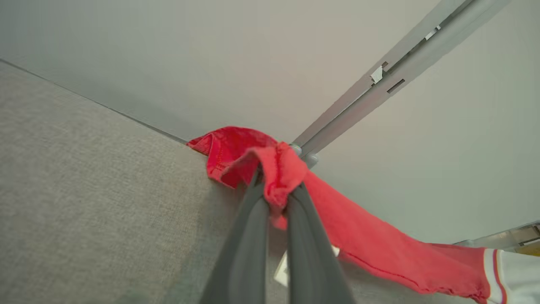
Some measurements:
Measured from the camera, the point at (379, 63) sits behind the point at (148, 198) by 21.7 centimetres.
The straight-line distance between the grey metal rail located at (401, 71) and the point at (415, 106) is 9.0 centimetres.
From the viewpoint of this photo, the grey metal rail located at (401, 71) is 37.1 centimetres away.
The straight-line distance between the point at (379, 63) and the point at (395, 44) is 3.8 centimetres.
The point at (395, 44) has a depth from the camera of 33.9 centimetres.
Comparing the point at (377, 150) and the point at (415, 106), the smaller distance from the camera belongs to the point at (415, 106).
